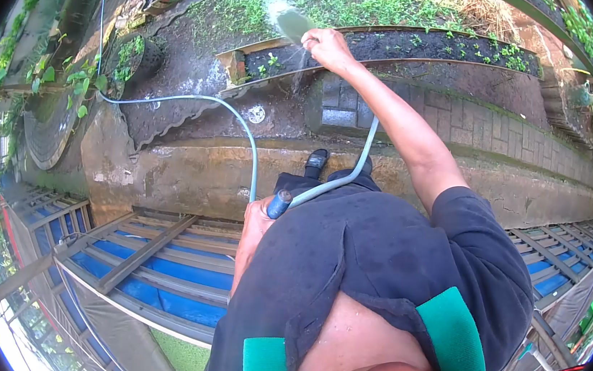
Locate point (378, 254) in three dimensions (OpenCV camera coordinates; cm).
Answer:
(7.7, 6.5, 19.2)

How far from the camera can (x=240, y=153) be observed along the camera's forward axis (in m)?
1.32

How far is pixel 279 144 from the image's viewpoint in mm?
1325

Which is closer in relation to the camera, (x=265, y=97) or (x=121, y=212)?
(x=265, y=97)

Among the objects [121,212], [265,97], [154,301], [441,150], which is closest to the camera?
[441,150]

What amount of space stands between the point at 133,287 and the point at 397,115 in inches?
43.78

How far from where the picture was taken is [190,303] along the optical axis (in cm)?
71.2

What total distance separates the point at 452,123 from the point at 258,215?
1.41 m

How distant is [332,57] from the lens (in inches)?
13.19

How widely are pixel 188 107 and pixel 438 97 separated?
1.63 meters

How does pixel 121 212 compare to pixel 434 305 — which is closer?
pixel 434 305

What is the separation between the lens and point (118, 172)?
143.7 centimetres

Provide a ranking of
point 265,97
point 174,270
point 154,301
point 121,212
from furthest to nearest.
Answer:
point 121,212
point 265,97
point 174,270
point 154,301

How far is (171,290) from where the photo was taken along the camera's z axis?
74.0 cm

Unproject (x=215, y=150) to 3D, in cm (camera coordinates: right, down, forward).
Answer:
(-51.8, -22.4, 134.4)

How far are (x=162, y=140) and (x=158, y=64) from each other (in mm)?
568

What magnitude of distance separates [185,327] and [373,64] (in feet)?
5.35

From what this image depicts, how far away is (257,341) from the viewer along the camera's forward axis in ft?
0.45

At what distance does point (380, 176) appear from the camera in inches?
49.45

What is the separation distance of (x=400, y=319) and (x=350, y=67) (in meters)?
0.36

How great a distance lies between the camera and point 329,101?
121.2 cm

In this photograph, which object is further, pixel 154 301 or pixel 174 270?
pixel 174 270

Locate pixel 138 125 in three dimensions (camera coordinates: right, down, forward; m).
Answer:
(-1.179, -0.450, 1.295)
